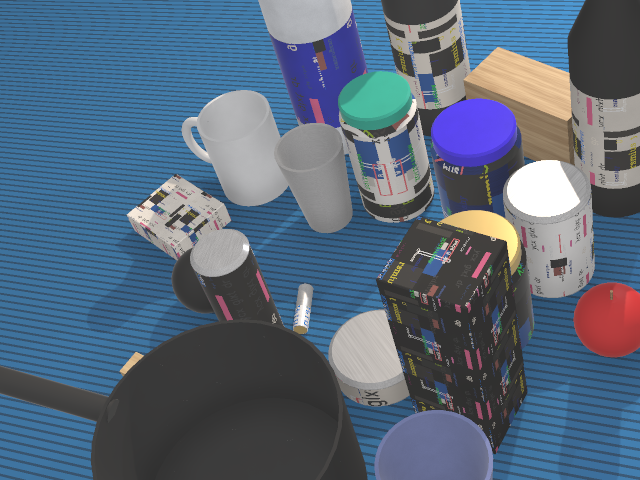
- From this photo, how wide is the mug seen at (x=243, y=155)?
- 8.0 cm
- When you look at this picture and think about how far things are from the camera, which would you say is nearer, the can seen at (x=233, y=277) or the mug seen at (x=243, y=155)?
- the can
- Straight-line distance, the box seen at (x=456, y=324) to the mug seen at (x=243, y=155)?
- 39.4 cm
- Compute the real length of the mug seen at (x=243, y=155).
- 12.1 cm
